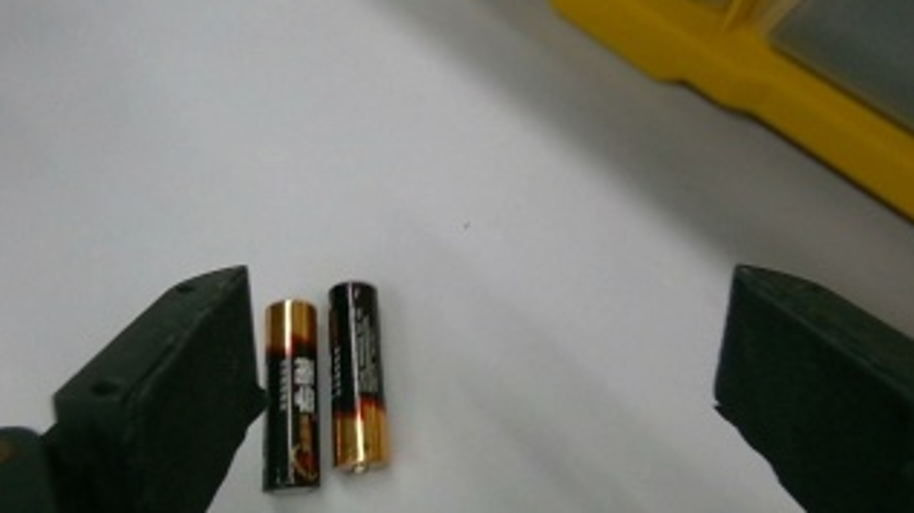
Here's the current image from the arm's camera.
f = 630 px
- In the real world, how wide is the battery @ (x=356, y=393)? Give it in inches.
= 0.5
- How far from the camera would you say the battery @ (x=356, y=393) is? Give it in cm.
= 15.5
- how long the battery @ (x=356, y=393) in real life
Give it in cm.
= 4.8
